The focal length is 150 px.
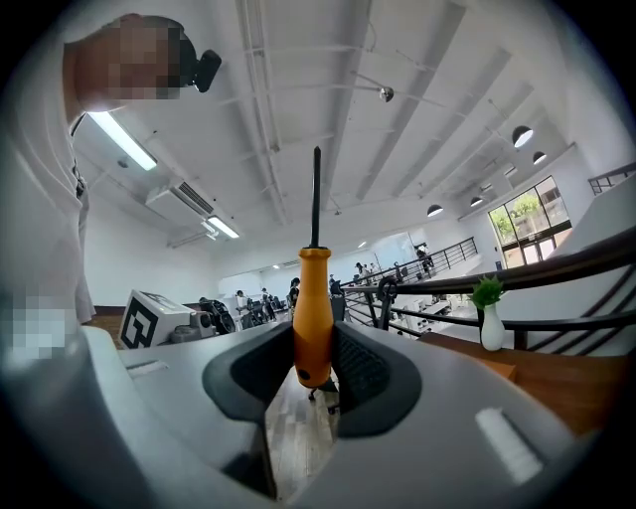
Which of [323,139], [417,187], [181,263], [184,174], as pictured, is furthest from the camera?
[417,187]

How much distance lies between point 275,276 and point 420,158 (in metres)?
6.295

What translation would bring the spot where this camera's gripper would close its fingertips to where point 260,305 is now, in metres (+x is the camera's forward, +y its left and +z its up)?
(5.352, 2.040, -2.076)

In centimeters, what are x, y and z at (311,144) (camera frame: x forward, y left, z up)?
(261.2, 4.4, 209.4)

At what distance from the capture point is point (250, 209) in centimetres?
384.4

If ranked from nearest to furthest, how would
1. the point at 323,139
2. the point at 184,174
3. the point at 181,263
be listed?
1. the point at 184,174
2. the point at 323,139
3. the point at 181,263

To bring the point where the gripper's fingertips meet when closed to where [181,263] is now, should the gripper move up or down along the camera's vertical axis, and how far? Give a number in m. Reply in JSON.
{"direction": "down", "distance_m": 0.307}

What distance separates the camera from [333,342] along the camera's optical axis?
97 millimetres

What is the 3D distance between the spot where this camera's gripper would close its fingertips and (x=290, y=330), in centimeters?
1.4

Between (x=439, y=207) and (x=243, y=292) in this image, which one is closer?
(x=439, y=207)

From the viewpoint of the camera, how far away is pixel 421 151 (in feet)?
10.597

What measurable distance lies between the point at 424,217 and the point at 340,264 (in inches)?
151.29

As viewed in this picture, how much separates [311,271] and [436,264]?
7.080m

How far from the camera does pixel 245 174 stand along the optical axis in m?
2.721

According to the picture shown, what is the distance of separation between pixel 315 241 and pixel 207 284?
5.434m

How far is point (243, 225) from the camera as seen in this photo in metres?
4.409

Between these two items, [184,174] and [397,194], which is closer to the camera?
[184,174]

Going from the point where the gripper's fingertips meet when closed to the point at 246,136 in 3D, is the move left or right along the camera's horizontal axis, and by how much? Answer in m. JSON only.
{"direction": "left", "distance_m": 1.074}

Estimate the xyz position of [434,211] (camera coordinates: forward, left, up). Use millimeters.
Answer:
(3737, -3637, 1188)

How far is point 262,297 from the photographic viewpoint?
18.052ft

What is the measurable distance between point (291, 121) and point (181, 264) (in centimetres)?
428.6

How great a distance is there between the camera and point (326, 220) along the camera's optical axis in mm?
5025

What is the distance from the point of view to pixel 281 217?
452.7 centimetres

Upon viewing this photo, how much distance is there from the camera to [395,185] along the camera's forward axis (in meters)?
4.704

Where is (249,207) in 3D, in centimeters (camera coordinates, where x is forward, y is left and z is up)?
(374.1, 169.4, 115.4)

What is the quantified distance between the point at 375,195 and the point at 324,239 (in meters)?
2.463

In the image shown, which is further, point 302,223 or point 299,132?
point 302,223
